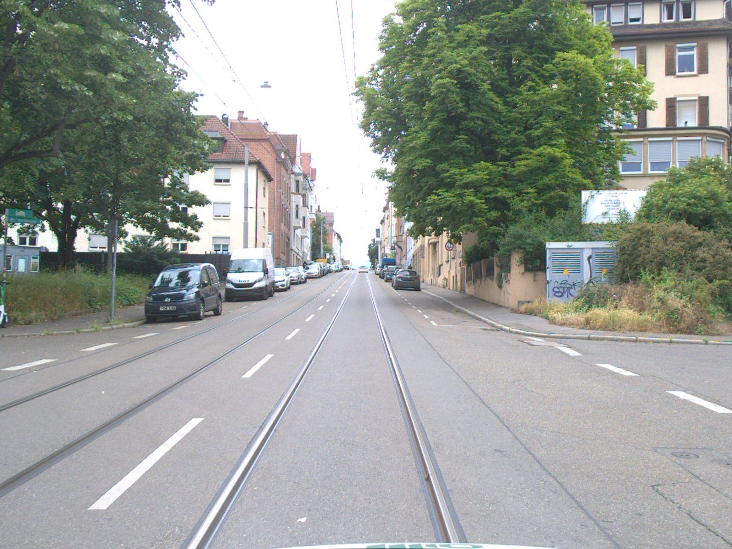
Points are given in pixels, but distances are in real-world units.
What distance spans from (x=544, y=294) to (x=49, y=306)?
56.8ft

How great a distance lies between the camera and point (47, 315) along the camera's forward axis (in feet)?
71.4

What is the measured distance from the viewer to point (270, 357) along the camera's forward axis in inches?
528

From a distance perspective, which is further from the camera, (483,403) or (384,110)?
(384,110)

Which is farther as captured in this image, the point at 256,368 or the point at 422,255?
the point at 422,255

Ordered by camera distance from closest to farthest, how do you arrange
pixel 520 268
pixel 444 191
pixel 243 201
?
pixel 520 268
pixel 444 191
pixel 243 201

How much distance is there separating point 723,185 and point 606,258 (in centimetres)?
563

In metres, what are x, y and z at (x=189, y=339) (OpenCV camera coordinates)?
(-3.99, 1.40, 16.80)

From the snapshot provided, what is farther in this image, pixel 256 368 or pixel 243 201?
pixel 243 201

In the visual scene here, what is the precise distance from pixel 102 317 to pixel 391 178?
1846 centimetres

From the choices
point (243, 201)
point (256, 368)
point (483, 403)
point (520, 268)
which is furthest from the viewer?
point (243, 201)

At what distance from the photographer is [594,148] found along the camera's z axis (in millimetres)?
35393

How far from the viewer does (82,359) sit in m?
13.0

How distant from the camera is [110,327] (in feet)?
67.2

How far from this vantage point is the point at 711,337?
18431 millimetres

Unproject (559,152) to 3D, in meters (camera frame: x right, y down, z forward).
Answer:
(7.92, -4.76, 30.05)

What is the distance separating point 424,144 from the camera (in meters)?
32.5

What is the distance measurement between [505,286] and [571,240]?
12.5ft

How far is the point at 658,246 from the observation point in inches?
904

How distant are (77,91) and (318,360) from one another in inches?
325

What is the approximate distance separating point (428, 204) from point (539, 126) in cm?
585

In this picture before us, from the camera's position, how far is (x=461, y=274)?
4360 centimetres

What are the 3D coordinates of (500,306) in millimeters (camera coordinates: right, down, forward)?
(5539, 1244, 30304)
